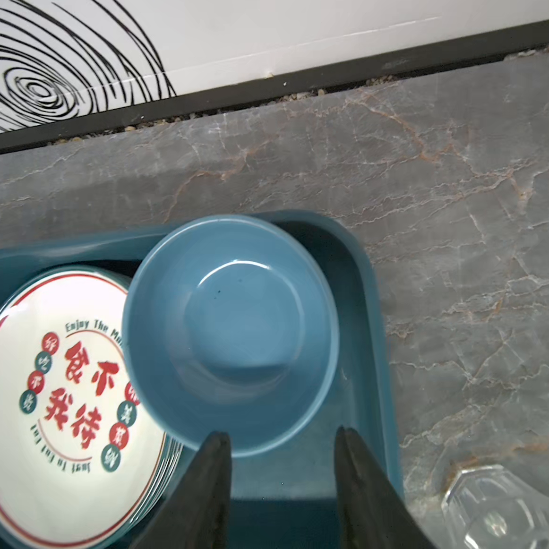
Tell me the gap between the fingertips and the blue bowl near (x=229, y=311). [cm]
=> 11.6
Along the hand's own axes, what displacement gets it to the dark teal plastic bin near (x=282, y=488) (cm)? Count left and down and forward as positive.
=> -0.4, +16.3, +8.1
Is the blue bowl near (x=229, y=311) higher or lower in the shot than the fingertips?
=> higher
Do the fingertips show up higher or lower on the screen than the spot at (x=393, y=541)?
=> higher
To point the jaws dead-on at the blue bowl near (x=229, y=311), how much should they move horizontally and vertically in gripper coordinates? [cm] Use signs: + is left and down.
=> +3.0, +3.0
